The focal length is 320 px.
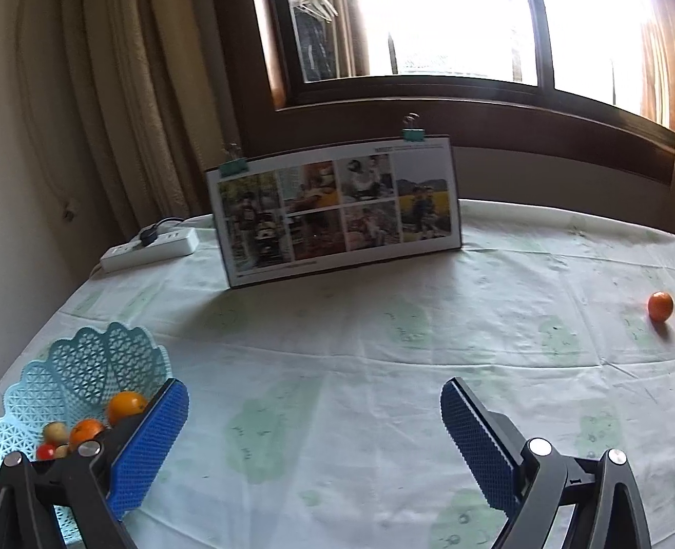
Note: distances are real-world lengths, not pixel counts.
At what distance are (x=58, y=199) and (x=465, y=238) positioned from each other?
903 millimetres

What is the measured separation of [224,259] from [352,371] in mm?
203

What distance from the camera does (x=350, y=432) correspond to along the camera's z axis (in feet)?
0.65

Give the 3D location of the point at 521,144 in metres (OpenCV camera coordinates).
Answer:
(0.446, -0.316, 0.618)

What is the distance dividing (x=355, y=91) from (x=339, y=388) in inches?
29.94

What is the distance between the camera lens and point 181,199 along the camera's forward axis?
2.295ft

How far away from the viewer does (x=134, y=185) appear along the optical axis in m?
0.68

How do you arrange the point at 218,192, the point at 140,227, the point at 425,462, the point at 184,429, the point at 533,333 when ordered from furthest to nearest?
the point at 140,227, the point at 218,192, the point at 533,333, the point at 184,429, the point at 425,462

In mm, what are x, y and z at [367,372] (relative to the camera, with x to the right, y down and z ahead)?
(24, 77, 242)

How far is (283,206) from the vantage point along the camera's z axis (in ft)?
1.13

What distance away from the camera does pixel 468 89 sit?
66.1 cm

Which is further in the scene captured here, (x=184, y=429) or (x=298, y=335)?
(x=298, y=335)

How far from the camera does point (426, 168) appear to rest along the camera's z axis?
0.35 m

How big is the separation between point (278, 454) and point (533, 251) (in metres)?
0.38

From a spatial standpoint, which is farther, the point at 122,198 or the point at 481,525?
the point at 122,198

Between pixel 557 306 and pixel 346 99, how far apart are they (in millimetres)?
707

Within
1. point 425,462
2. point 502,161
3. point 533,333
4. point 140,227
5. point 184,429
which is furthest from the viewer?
point 140,227

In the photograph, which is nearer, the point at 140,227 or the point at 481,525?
the point at 481,525

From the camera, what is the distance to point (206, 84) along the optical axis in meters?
0.62

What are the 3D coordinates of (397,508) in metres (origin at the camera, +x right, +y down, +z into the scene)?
(0.039, 0.138, 0.148)

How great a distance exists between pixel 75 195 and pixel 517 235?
38.36 inches

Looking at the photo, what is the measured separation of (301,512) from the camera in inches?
5.92

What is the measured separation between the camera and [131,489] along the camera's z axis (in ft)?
0.18
